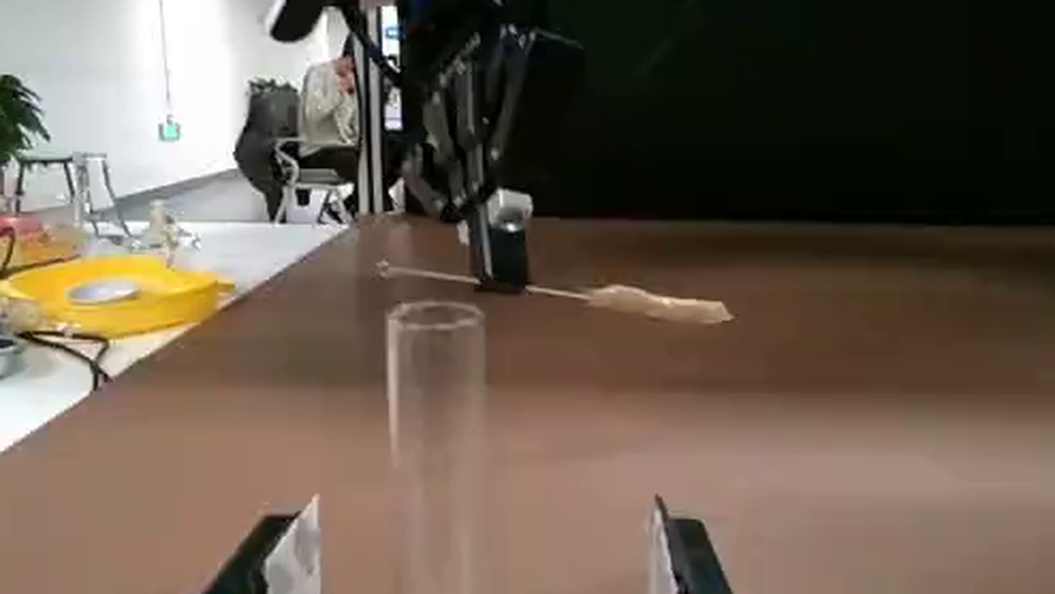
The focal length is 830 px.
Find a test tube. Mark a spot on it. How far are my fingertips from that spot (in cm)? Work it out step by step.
Where the fingertips would meet: pixel (485, 543), depth ≈ 15.6 cm
Test tube: pixel (436, 347), depth ≈ 15.3 cm
Forward = object depth - fingertip depth = 15.3 - 15.6 = -0.3 cm
Right of the fingertips ≈ -0.9 cm
Down from the fingertips ≈ -3.7 cm
Total distance = √(forward² + right² + down²) = √((-0.3)² + (-0.9)² + (-3.7)²) = 3.8 cm
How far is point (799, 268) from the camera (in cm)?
100.3
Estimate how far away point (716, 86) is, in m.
1.306
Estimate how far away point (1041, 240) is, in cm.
118.2
